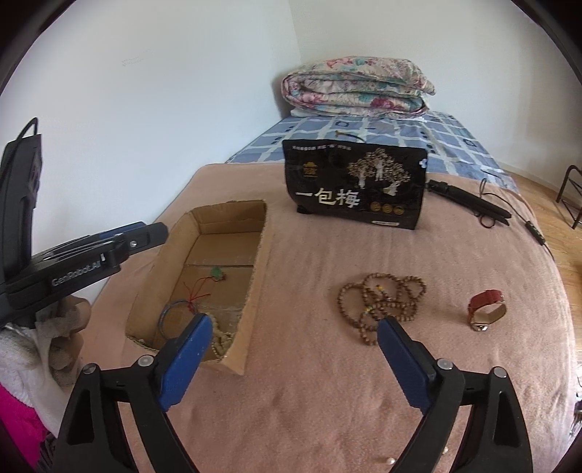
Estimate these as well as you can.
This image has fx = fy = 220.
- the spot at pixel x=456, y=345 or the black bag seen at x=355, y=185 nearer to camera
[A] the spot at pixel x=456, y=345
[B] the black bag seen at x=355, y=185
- A
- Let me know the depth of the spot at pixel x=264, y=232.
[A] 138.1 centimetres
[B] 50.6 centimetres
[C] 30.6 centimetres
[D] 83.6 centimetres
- C
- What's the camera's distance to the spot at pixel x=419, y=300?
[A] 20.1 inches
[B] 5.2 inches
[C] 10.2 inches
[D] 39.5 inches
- C
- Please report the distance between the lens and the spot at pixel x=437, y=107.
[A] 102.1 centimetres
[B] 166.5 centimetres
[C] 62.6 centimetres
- A
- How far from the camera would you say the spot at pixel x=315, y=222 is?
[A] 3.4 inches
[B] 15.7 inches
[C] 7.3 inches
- B
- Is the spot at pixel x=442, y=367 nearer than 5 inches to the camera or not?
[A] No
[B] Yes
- B
